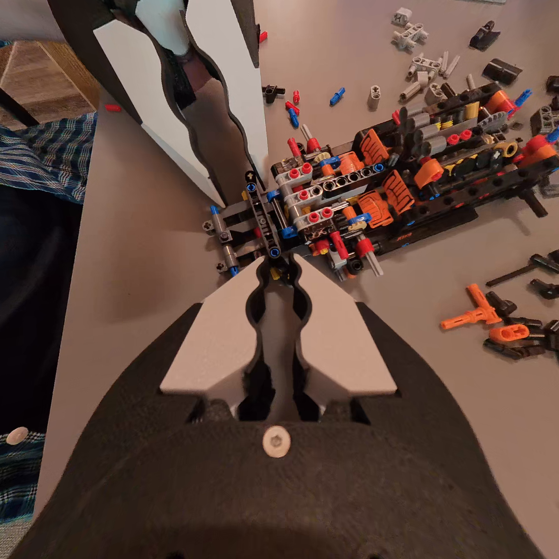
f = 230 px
* **distance from camera to the surface at (263, 29):** 24 cm
* **depth reading for the surface at (63, 339):** 16 cm
* **the surface at (293, 322) depth value:** 15 cm
* **far object the surface at (476, 77) vs the surface at (473, 103):** The surface at (476, 77)
* **3D dist the surface at (293, 322) to the surface at (63, 339):** 16 cm
* **distance from camera to the surface at (92, 378):** 15 cm
